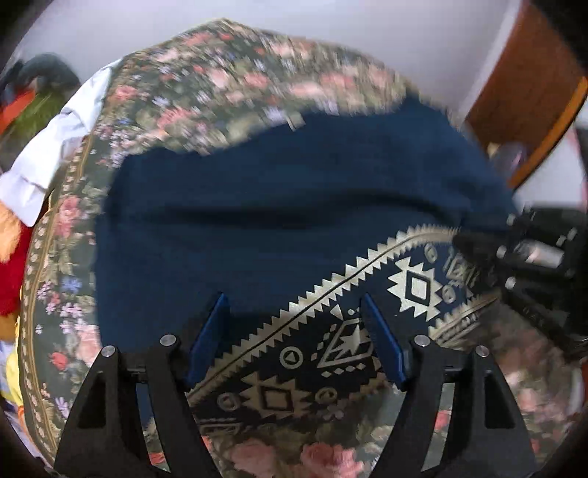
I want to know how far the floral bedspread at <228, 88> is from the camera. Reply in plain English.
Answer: That's 0.333 m.
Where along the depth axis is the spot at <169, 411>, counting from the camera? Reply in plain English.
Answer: Roughly 0.039 m from the viewpoint.
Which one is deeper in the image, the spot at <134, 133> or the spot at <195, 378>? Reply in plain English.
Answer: Farther: the spot at <134, 133>
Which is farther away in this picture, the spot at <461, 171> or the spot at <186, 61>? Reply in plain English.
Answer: It's the spot at <186, 61>.
